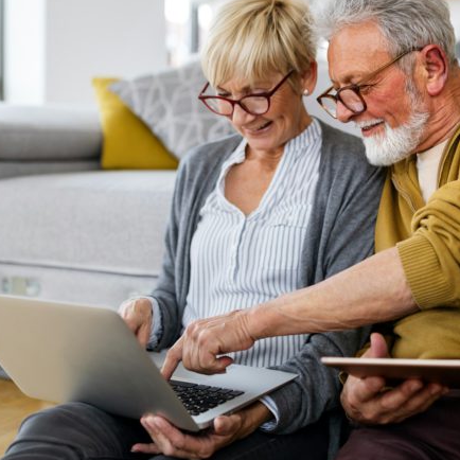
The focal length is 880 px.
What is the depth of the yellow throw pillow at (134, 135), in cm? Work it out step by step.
Endpoints: (115, 77), (115, 170)
Real span ≈ 28.2 cm
Apparent span = 170 - 77 = 93 px
Depth = focal length * real span / apparent span = 880 * 28.2 / 93 = 266.8 cm
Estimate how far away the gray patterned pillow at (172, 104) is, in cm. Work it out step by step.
Endpoints: (138, 76), (181, 159)
Real span ≈ 27.7 cm
Apparent span = sqrt((181 - 138)^2 + (159 - 76)^2) = 93 px
Depth = focal length * real span / apparent span = 880 * 27.7 / 93 = 262.1 cm
